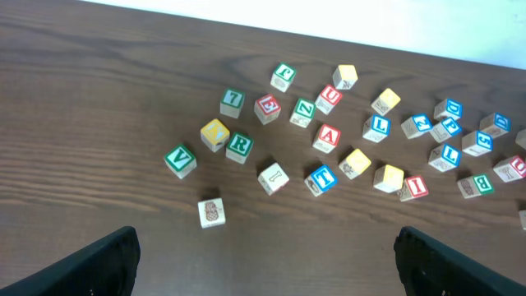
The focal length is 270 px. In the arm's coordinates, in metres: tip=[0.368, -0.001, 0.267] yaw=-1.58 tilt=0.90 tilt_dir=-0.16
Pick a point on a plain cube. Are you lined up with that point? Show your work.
Plain cube: at (212, 218)
Going straight down, the gripper lands at: (223, 261)
Offset right in the image ≈ -0.018 m
Offset up in the image ≈ 0.049 m
Image right, in the arm's axes = (cos(yaw), sin(yaw)) = (cos(-1.58), sin(-1.58)) = (-0.009, -1.000)
Image up, in the arm's axes = (-sin(yaw), cos(yaw)) = (1.000, -0.009)
Move = offset right * image right + offset up * image up = -0.018 * (-0.009, -1.000) + 0.049 * (1.000, -0.009) = (0.049, 0.018) m
Target = tip + move = (0.368, -0.001) + (0.049, 0.018) = (0.417, 0.017) m
Distance to move = sqrt(0.049^2 + 0.018^2) = 0.052 m
Lined up (within 0.02 m)? 0.052 >= 0.02, so no
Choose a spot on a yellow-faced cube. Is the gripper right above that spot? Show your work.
Yellow-faced cube: at (214, 131)
Going straight down, the gripper lands at: (223, 261)
Offset right in the image ≈ -0.026 m
Offset up in the image ≈ 0.167 m
Image right, in the arm's axes = (cos(yaw), sin(yaw)) = (cos(-1.58), sin(-1.58)) = (-0.009, -1.000)
Image up, in the arm's axes = (-sin(yaw), cos(yaw)) = (1.000, -0.009)
Move = offset right * image right + offset up * image up = -0.026 * (-0.009, -1.000) + 0.167 * (1.000, -0.009) = (0.167, 0.024) m
Target = tip + move = (0.368, -0.001) + (0.167, 0.024) = (0.535, 0.023) m
Distance to move = sqrt(0.167^2 + 0.024^2) = 0.169 m
Lined up (within 0.02 m)? 0.169 >= 0.02, so no
